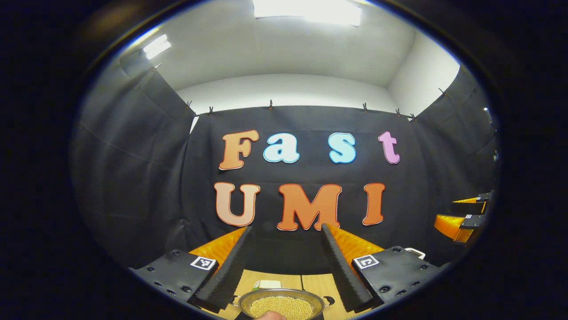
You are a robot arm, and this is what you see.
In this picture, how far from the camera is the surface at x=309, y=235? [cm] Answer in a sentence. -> Its depth is about 56.0 cm.
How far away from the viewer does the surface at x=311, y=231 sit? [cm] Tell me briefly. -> Maybe 56.3 cm.
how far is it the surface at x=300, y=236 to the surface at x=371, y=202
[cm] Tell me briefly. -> ~39.0 cm
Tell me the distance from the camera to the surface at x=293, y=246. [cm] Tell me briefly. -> About 54.4 cm from the camera.
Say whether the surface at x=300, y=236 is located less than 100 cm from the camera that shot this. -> Yes.
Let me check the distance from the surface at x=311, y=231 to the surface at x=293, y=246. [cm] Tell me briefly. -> Roughly 12.3 cm in a straight line.
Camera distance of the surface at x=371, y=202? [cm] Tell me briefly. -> 56.2 cm.
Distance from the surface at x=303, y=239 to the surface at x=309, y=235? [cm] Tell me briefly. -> Around 3.3 cm.
